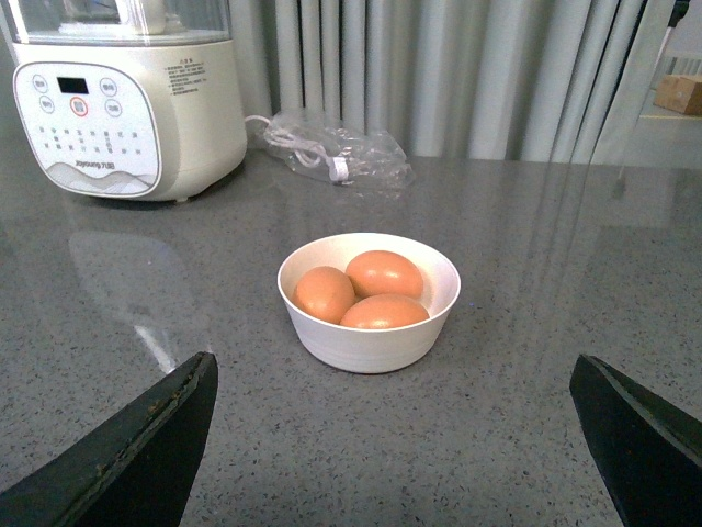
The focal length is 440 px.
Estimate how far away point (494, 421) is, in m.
0.241
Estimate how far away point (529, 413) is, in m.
0.246
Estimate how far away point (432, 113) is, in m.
0.665
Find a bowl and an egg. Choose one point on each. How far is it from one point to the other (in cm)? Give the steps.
Bowl: at (354, 350), depth ≈ 25.1 cm
Egg: at (378, 312), depth ≈ 25.6 cm
Difference across the image ≈ 2.6 cm
Depth difference = 25.6 - 25.1 = 0.5 cm
Straight-line distance = √(difference across the image² + depth difference²) = √(2.6² + 0.5²) = 2.6 cm
